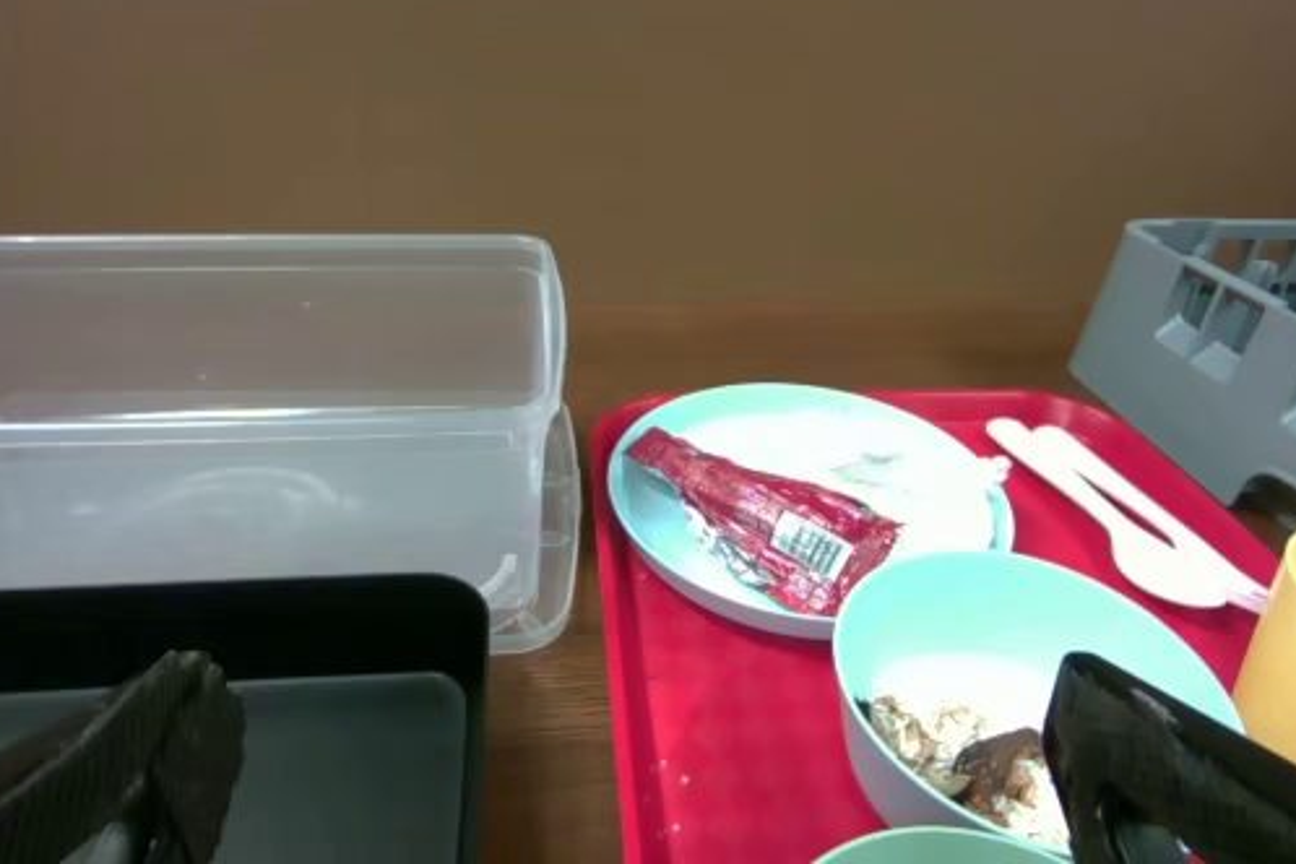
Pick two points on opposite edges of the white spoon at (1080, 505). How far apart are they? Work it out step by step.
Physical size ≈ 14.2 cm
Opposite edges: (989, 435), (1211, 607)
Apparent size = √((1211 − 989)² + (607 − 435)²) = 281 px
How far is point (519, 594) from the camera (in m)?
0.321
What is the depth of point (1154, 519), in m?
0.399
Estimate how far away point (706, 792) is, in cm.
27.6
